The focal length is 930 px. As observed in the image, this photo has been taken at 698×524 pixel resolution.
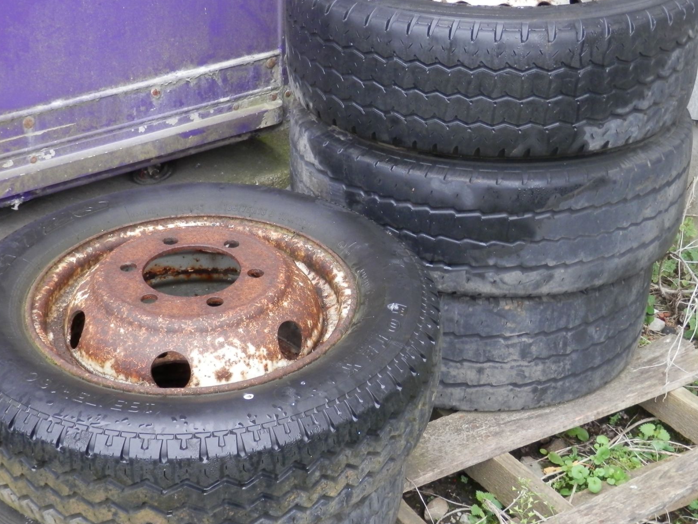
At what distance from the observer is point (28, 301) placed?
78.6 inches

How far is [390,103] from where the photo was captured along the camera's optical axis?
2288 mm

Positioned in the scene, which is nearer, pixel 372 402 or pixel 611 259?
pixel 372 402

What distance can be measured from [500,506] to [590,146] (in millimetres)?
992

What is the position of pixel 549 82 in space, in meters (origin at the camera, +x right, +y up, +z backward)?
(0.47, 0.42, -2.18)

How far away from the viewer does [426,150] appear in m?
2.33

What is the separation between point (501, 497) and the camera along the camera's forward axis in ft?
8.27

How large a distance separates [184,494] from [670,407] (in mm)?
1794

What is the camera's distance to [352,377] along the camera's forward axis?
1.74 m

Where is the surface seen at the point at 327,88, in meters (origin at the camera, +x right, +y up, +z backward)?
(-0.06, 0.45, -2.42)

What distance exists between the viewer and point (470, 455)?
8.26 ft

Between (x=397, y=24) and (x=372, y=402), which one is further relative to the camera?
(x=397, y=24)

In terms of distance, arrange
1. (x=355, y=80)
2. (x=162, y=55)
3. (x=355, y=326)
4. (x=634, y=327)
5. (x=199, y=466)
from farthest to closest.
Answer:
(x=162, y=55)
(x=634, y=327)
(x=355, y=80)
(x=355, y=326)
(x=199, y=466)

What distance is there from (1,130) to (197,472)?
6.25 ft

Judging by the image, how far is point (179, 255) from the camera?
2177 mm

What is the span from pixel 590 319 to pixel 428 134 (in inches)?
28.9

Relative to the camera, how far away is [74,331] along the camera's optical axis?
2.11m

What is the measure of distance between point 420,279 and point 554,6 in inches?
30.8

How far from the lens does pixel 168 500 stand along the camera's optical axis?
159cm

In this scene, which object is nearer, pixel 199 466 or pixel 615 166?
pixel 199 466

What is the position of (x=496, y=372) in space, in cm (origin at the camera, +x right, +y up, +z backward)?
(41, -31, -261)

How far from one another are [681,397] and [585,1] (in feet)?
4.00

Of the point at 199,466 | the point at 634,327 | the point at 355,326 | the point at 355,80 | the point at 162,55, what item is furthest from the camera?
the point at 162,55
